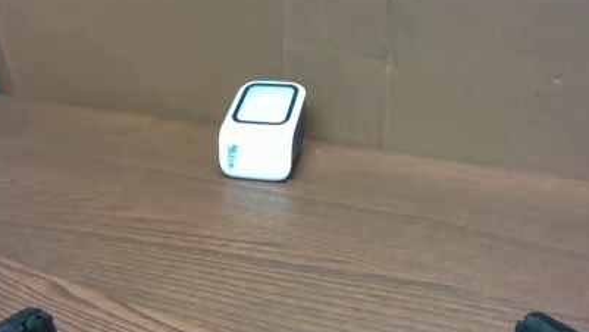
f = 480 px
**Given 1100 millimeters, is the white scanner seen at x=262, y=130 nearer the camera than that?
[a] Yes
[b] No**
a

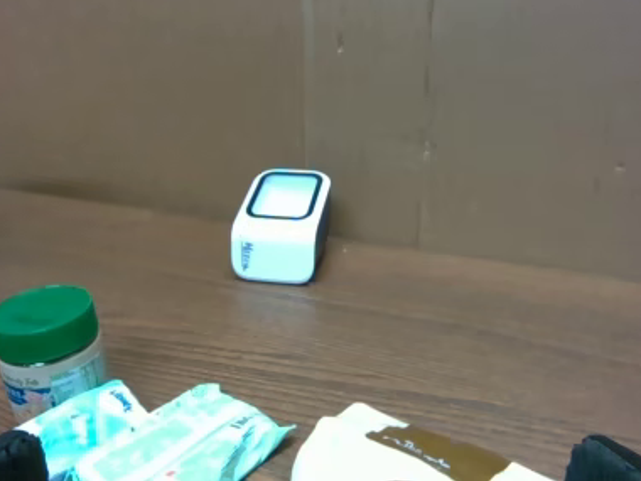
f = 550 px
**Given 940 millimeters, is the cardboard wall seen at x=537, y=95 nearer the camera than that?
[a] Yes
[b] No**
a

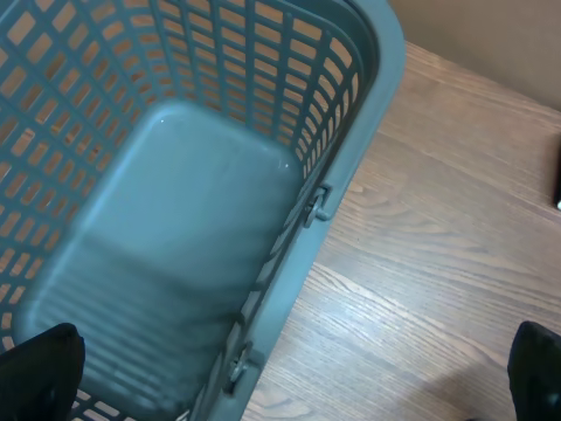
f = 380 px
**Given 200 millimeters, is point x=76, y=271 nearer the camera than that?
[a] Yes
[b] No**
b

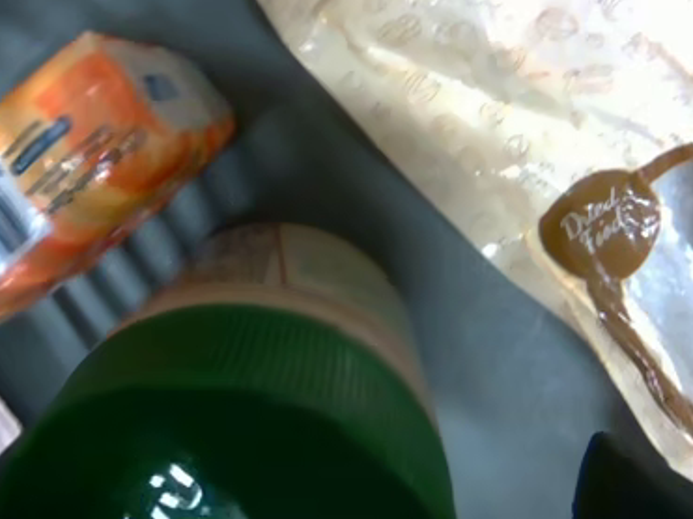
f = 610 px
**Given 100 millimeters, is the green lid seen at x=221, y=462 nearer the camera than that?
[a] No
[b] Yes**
b

